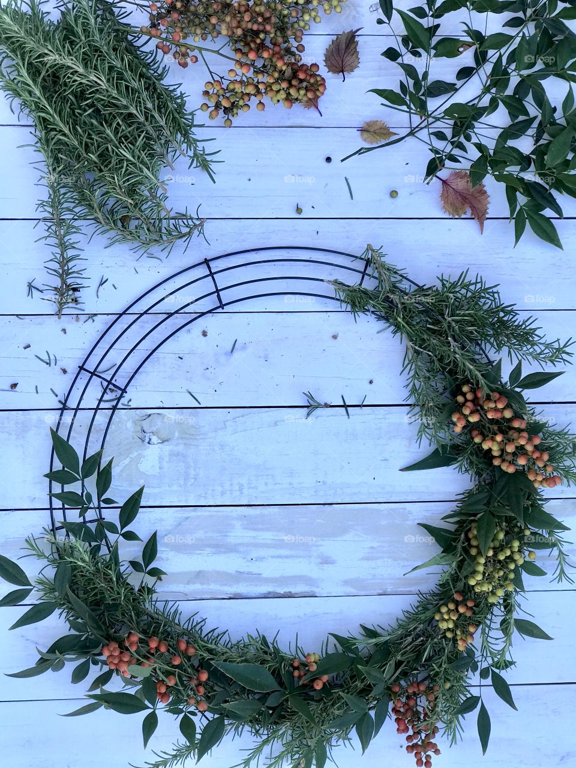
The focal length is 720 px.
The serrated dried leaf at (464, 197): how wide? 0.034 meters
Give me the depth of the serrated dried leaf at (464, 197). 0.541 meters
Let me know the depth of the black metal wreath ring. 0.549 meters
